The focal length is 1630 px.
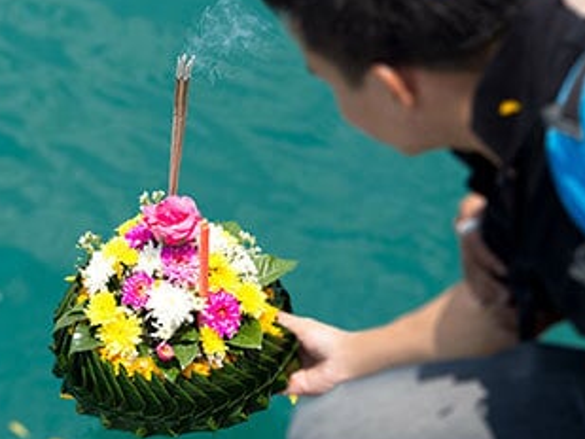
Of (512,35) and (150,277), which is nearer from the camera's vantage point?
(512,35)

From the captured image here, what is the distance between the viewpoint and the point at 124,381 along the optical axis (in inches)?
137

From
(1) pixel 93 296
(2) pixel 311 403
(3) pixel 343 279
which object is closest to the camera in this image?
(2) pixel 311 403

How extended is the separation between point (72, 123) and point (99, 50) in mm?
380

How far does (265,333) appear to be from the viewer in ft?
11.8

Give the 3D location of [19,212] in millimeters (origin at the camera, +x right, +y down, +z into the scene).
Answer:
(-845, -21, 4998)

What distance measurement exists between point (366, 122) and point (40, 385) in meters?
2.17

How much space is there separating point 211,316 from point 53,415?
41.7 inches

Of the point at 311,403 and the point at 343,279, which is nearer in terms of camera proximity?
the point at 311,403

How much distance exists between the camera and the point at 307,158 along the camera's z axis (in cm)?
520

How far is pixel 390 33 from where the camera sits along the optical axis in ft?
7.98

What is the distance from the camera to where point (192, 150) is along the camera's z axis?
5.19 m

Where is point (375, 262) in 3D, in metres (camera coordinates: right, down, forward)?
(0.25, 0.13, 4.91)

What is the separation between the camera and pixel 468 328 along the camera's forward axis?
3026mm

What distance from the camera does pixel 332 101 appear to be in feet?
17.7

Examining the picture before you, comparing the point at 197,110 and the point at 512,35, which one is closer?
the point at 512,35

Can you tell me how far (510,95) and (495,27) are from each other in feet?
0.35

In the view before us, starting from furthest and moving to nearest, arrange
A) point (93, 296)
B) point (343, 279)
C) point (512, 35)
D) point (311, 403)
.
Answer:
point (343, 279) > point (93, 296) > point (311, 403) > point (512, 35)

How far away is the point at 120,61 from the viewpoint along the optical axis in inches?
218

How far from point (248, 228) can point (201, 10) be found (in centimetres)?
112

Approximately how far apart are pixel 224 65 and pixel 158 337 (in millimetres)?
2110

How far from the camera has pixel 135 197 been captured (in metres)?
5.02

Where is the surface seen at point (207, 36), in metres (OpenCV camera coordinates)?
(-0.29, -0.62, 5.54)
